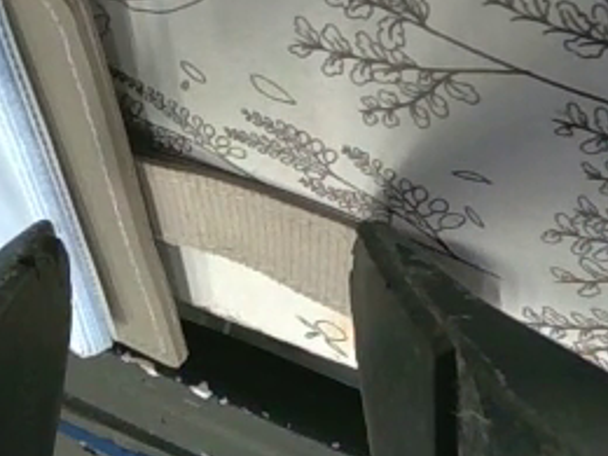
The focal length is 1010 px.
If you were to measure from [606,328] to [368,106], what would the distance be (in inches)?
1.79

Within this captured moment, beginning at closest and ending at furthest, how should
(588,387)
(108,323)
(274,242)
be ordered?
(588,387)
(274,242)
(108,323)

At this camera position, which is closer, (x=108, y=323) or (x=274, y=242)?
(x=274, y=242)

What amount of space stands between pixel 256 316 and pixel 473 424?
0.111 m

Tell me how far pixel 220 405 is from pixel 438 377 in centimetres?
14.4

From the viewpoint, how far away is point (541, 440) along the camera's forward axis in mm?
73

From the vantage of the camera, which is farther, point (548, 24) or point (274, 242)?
point (274, 242)

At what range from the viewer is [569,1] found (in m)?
0.105

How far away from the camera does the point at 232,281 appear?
0.185 metres

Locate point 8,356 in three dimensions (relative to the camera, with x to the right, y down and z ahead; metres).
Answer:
(-0.031, 0.013, 0.104)

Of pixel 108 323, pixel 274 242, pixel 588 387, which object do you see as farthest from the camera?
pixel 108 323

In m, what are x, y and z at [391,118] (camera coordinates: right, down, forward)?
(0.011, -0.014, 0.132)

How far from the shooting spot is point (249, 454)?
0.246 metres

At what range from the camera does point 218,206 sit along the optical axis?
16.6 cm

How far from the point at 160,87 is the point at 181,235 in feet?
0.114

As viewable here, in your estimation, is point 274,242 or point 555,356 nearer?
point 555,356

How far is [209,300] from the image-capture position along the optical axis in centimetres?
19.6

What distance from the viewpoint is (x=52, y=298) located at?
0.127 meters

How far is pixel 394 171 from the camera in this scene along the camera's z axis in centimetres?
14.0

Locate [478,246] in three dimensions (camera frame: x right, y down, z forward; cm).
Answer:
(2.4, 0.2, 14.4)

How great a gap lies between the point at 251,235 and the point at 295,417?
64mm

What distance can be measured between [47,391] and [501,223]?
0.063m

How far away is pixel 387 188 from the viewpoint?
0.144 metres
